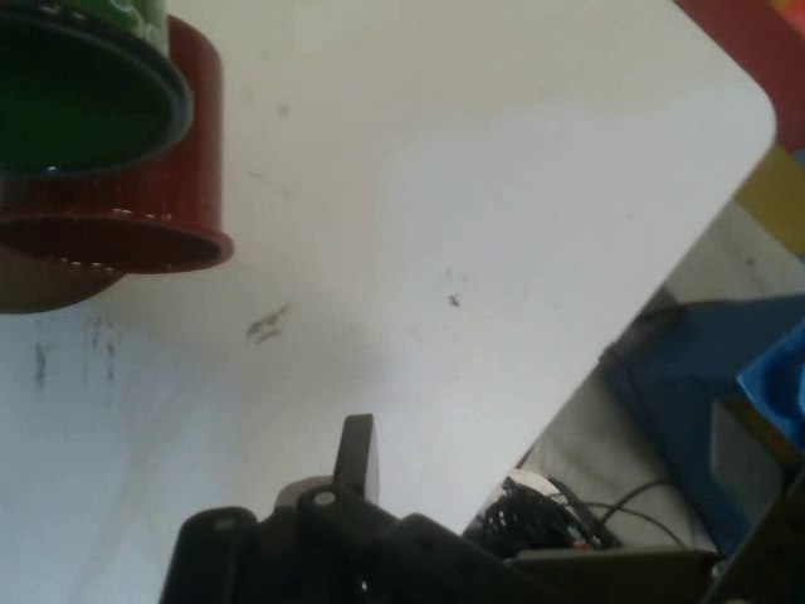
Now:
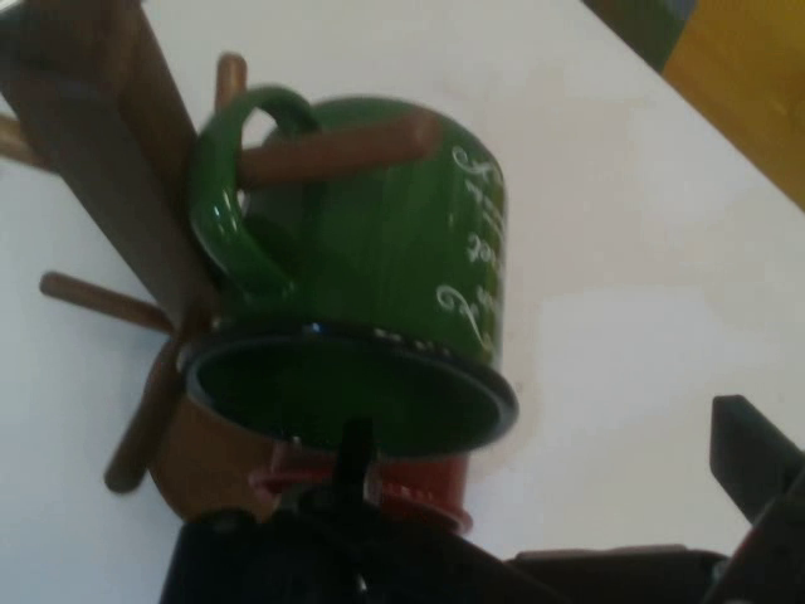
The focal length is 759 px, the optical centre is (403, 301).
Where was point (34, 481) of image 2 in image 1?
out of view
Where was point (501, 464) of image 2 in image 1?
[280, 198]
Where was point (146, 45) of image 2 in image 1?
out of view
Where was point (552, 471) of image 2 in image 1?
[333, 197]
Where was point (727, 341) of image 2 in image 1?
[495, 45]
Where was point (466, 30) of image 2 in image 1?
out of view
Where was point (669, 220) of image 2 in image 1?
out of view
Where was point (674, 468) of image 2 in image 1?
[449, 179]
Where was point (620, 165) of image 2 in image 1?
out of view
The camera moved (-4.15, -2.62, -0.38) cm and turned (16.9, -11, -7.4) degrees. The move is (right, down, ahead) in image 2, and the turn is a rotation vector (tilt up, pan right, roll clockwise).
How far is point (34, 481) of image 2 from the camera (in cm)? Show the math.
In image 1: out of view, so can't triangulate
Depth ~ 41.8 cm
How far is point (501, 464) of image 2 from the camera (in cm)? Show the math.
In image 1: (280, 198)
Lens distortion: small
Corrected for the turn = (280, 198) rotated by (-16.9, 11, 7.4) degrees = (427, 418)
Shift in x = 427 - 501 = -74 px
Pixels from centre = 427 - 403 = 24 px
Depth = (focal length * move right - pixels from centre * move ahead) / shift = (759 * (-4.15) - 24 * (-0.38)) / (-74) = (-3149.85 - (-9.12)) / (-74) = -3140.73 / (-74) = 42.4 cm
